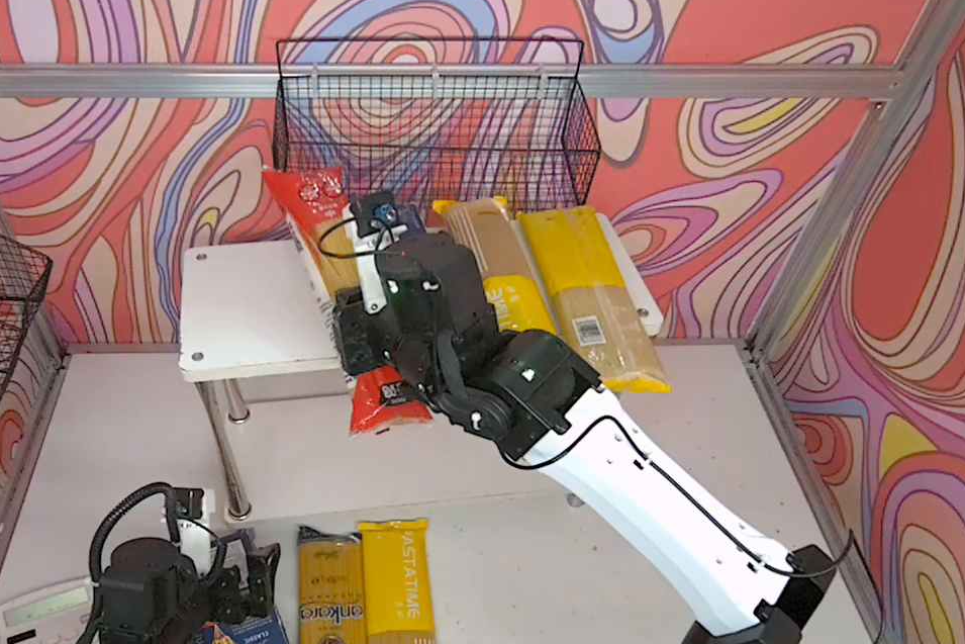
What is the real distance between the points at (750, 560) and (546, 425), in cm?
15.8
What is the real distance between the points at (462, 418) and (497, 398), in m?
0.032
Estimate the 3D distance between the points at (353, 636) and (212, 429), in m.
0.306
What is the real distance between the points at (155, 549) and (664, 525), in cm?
42.7
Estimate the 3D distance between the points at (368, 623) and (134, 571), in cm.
36.6
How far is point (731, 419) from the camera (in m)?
1.150
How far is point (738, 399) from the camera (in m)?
1.178
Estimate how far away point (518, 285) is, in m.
0.759
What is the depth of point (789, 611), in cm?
53.7
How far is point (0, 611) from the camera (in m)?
0.890
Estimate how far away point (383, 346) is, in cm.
61.2
